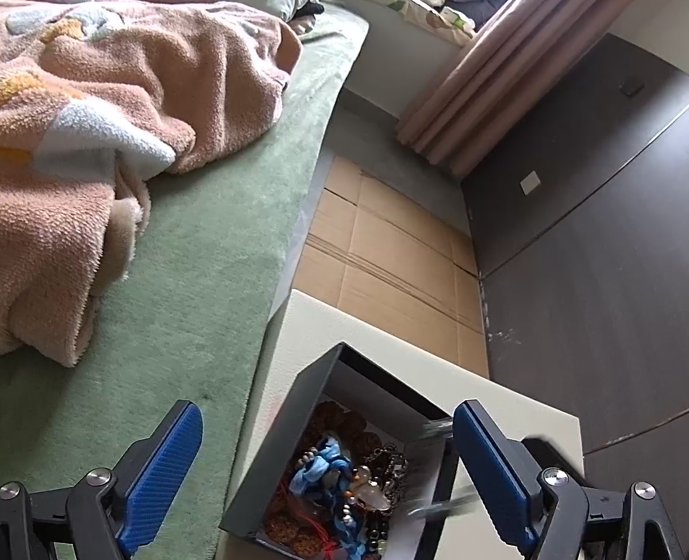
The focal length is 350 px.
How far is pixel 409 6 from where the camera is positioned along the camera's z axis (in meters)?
1.151

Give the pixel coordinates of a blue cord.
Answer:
(323, 467)

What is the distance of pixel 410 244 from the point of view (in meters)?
1.204

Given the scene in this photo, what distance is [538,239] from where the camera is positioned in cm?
109.8

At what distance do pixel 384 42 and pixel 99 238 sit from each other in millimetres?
1570

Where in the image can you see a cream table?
(512, 405)

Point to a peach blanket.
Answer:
[35,136]

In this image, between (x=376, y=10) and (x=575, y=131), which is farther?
(x=376, y=10)

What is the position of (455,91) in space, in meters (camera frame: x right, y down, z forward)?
(0.478, -0.807, 1.308)

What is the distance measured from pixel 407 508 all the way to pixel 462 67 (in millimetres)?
1496

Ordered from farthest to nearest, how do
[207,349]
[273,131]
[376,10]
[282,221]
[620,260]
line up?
[376,10]
[620,260]
[273,131]
[282,221]
[207,349]

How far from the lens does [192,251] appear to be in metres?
0.240

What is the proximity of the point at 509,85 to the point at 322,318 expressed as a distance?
1464 mm

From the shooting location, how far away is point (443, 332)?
1.042 metres

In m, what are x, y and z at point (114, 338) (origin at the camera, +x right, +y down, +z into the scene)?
(-0.138, 0.033, 0.178)

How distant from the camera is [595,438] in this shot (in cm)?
61.5

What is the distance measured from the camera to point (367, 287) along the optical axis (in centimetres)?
98.2

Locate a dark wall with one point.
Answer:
(638, 250)

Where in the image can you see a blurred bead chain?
[437,510]

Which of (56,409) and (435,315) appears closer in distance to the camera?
(56,409)

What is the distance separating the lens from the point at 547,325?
3.013 ft

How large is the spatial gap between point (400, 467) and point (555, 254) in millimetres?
1052

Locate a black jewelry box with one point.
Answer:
(289, 435)
